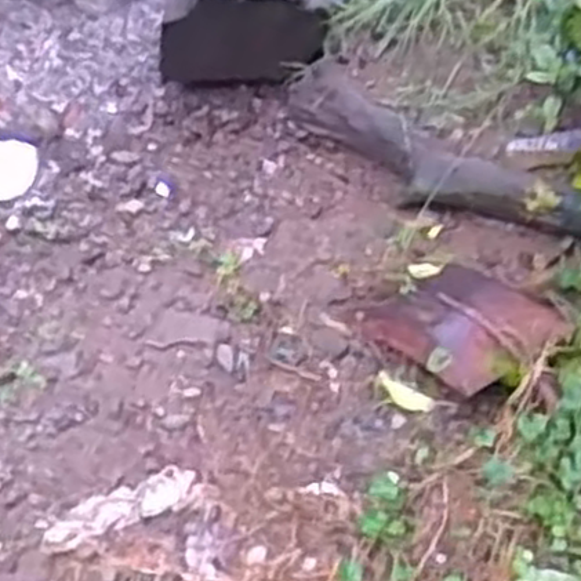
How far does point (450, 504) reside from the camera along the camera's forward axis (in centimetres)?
132.2

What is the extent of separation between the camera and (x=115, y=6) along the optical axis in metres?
2.235

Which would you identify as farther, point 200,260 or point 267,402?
point 200,260

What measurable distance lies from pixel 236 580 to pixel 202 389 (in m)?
0.309

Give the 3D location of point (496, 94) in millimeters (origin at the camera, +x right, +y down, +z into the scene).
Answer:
(357, -340, 1760)

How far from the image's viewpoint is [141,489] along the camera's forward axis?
4.655 feet

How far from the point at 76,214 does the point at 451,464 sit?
81.0cm

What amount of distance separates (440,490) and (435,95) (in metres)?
0.795

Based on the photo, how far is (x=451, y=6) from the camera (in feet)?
6.417

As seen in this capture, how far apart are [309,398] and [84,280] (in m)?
0.446

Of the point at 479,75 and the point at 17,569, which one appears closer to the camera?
the point at 17,569

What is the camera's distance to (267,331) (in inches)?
62.27

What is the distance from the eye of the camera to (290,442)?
1.429 meters

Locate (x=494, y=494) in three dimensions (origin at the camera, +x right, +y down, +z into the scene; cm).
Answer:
(26.2, 26.1, 131.9)

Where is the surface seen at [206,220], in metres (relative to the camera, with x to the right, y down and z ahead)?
(-0.144, -0.121, 1.768)

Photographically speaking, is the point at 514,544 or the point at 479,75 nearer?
the point at 514,544

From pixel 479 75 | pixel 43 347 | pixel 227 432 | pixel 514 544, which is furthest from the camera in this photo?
pixel 479 75

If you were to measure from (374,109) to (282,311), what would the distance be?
0.438 meters

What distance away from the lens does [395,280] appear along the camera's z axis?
1.610m

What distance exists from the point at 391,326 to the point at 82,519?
508mm

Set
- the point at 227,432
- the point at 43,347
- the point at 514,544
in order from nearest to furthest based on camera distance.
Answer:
the point at 514,544 < the point at 227,432 < the point at 43,347

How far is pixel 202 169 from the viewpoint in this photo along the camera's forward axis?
1.878 m

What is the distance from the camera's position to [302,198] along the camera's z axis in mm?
1790
